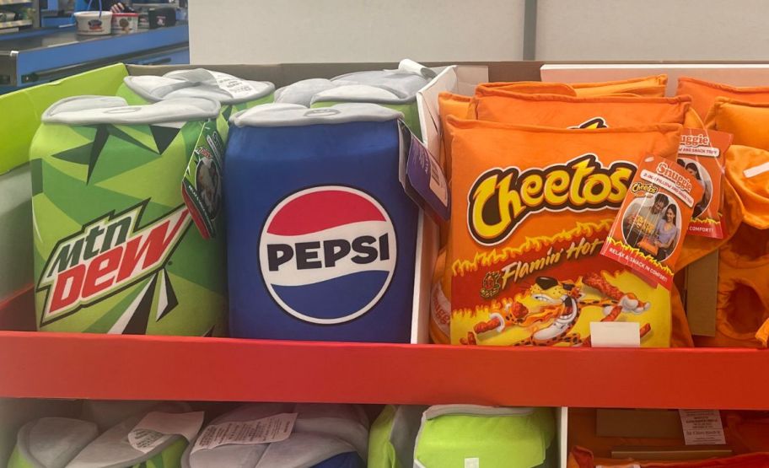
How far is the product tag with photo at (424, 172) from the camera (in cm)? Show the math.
Edge pixels: (401, 121), (439, 222)
Physical size: about 17.7 cm
Size in the image = sqrt((439 - 401)^2 + (222 - 121)^2) = 108 px
Focal length: about 800 px
Distance from the camera = focal length * physical size / size in the image = 800 * 17.7 / 108 = 131.1 cm
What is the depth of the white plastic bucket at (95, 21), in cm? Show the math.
Edge pixels: (75, 23), (111, 22)
Physical size: about 25.2 cm
Size in the image = sqrt((111 - 75)^2 + (23 - 22)^2) = 36 px
Distance from the camera = focal length * physical size / size in the image = 800 * 25.2 / 36 = 560.0 cm
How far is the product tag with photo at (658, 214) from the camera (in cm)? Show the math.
Edge pixels: (681, 166), (634, 271)
Physical size: about 18.2 cm
Size in the image = sqrt((681 - 634)^2 + (271 - 166)^2) = 115 px
Distance from the camera = focal length * physical size / size in the image = 800 * 18.2 / 115 = 126.6 cm
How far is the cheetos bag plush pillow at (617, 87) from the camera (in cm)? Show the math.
Edge pixels: (575, 94), (667, 84)
Physical size: about 19.8 cm
Size in the image = sqrt((667 - 575)^2 + (94 - 84)^2) = 93 px
Distance from the camera = focal length * physical size / size in the image = 800 * 19.8 / 93 = 170.3 cm
